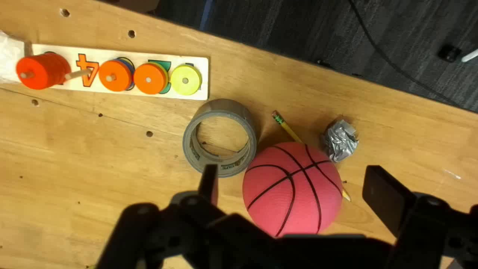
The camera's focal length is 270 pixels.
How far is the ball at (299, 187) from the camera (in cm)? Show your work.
Actual span ≈ 11.2 cm
Edge pixels: (242, 193), (342, 184)
Apparent span = √((342 − 242)² + (193 − 184)²) = 100 px
Distance = focal length × actual span ÷ apparent span = 270 × 11.2 ÷ 100 = 30.2 cm
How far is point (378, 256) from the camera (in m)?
0.087
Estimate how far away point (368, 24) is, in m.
1.120
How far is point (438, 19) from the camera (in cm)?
110.1
